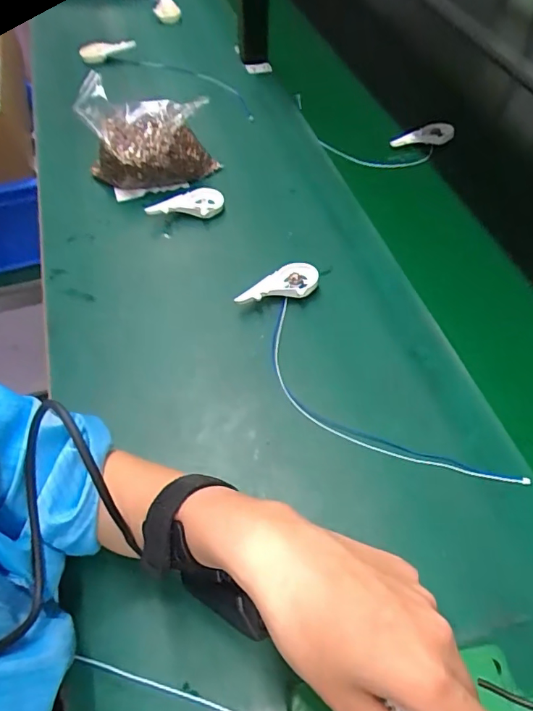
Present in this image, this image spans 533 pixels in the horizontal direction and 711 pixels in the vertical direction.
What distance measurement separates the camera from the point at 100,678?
0.328 meters

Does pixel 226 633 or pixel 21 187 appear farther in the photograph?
pixel 21 187

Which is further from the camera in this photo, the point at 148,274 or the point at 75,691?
the point at 148,274

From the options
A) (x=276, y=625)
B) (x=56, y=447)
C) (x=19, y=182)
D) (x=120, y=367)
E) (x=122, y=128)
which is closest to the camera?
(x=276, y=625)

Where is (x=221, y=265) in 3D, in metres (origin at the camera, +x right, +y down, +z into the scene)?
(-0.053, -0.107, 0.576)

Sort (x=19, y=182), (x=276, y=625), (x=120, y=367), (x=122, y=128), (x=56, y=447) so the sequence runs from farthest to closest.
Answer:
(x=19, y=182)
(x=122, y=128)
(x=120, y=367)
(x=56, y=447)
(x=276, y=625)

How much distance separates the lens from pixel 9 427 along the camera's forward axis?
0.276m

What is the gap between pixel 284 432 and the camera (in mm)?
434

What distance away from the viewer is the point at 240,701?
12.65 inches

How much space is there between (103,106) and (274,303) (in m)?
0.393

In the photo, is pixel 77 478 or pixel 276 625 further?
pixel 77 478

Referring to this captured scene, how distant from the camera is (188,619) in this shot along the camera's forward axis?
0.348m

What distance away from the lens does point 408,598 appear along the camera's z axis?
211 mm

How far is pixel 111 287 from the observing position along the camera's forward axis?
1.819 feet

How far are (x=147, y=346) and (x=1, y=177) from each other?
532mm

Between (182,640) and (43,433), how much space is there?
0.178m

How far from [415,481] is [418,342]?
0.504ft

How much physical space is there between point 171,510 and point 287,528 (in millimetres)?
72

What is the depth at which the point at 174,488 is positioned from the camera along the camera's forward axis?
273 millimetres

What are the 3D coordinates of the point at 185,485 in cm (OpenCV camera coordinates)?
(-4.6, 7.3, 27.4)

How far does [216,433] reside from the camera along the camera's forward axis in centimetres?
44.1

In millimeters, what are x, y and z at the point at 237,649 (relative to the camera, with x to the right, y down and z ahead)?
(-20, 204, 338)

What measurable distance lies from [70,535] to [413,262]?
88.0 centimetres
